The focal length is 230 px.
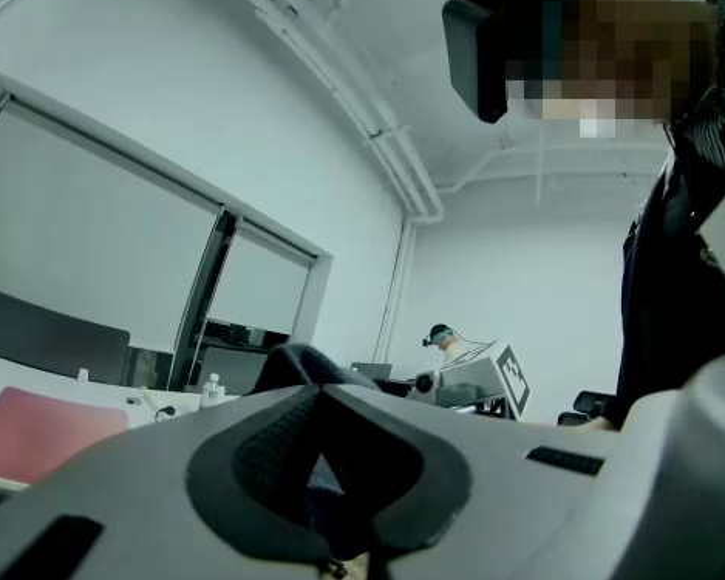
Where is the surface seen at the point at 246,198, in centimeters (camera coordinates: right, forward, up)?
(-58.1, 104.2, 46.8)

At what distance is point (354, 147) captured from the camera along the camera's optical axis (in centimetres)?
182.0

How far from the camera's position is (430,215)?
2.565m

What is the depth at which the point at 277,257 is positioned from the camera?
1.477 meters

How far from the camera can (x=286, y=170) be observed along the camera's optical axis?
1242mm

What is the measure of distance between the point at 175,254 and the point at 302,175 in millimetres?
900

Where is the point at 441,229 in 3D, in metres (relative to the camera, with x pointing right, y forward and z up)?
(0.926, 2.669, 0.685)

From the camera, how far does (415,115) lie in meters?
2.030

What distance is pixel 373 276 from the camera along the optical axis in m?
2.180

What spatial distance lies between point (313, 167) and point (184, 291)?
111.8 centimetres

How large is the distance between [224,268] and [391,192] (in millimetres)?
1930

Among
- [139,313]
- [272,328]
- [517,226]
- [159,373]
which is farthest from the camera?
[517,226]

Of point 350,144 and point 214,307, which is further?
point 350,144

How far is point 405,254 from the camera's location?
2610mm

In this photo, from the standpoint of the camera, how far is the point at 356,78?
1.175 m

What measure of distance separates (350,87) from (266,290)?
1.545 metres

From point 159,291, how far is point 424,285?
7.728 feet

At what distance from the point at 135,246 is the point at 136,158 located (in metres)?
0.418

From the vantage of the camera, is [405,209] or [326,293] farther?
[405,209]

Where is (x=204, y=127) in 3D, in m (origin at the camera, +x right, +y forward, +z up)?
(-0.717, 0.795, 0.774)

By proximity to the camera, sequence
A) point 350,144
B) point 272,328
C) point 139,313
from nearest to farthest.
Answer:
point 139,313
point 272,328
point 350,144

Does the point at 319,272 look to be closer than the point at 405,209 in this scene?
Yes

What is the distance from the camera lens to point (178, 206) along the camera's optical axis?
0.870 metres
